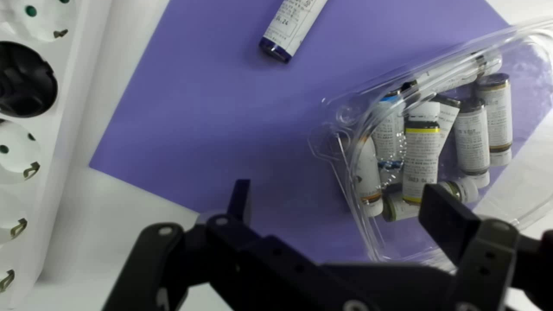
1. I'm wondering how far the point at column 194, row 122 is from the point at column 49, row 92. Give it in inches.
roughly 3.5 inches
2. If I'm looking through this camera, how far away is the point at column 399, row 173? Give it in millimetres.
I'd estimate 258 millimetres.
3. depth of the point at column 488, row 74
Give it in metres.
Its depth is about 0.252 metres.
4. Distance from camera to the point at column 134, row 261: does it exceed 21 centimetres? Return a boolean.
False
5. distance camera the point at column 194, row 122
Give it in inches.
It's roughly 9.2 inches from the lens.
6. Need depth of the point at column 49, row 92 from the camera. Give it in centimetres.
I'd say 17.2 centimetres.
